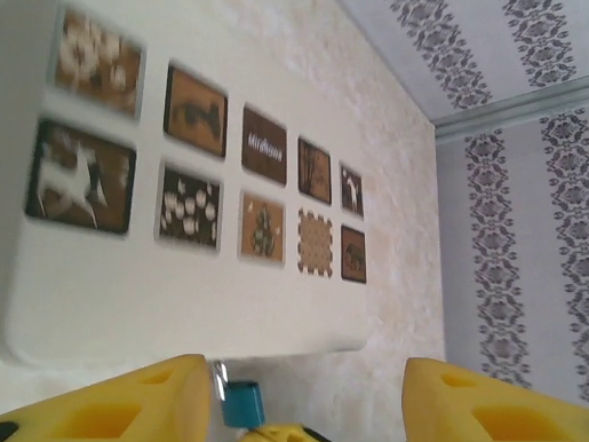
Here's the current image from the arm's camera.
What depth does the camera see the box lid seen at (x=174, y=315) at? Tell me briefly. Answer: That's 192 millimeters.
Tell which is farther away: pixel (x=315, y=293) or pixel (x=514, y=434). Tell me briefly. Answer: Farther: pixel (x=315, y=293)
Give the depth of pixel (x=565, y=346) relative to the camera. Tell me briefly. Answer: 657 millimeters from the camera.
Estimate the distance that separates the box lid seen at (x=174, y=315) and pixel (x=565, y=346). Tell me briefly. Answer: About 665 millimeters apart.
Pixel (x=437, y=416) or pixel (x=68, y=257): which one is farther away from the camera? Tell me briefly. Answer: Farther: pixel (x=68, y=257)
